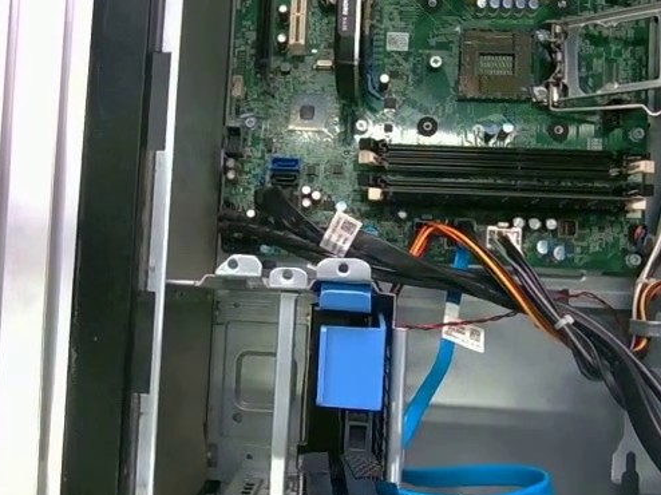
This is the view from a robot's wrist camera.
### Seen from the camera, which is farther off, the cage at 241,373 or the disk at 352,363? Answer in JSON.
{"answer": "cage"}

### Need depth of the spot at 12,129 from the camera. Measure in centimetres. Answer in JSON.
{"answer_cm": 35}

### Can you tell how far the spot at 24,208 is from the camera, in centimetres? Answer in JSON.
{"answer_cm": 34}

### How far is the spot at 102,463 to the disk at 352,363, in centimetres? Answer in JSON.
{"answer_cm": 8}

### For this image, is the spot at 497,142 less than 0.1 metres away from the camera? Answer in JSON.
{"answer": false}

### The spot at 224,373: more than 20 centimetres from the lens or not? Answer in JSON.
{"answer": true}

